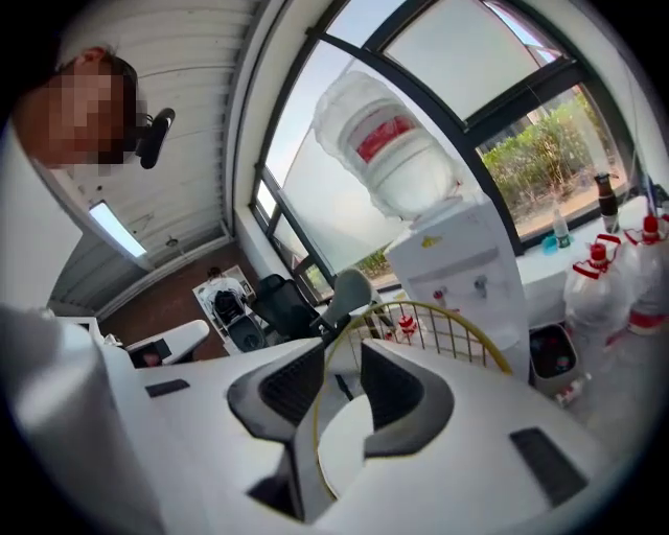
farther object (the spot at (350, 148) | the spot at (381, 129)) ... The spot at (350, 148)
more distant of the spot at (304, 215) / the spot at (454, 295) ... The spot at (304, 215)
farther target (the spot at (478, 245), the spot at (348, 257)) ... The spot at (348, 257)
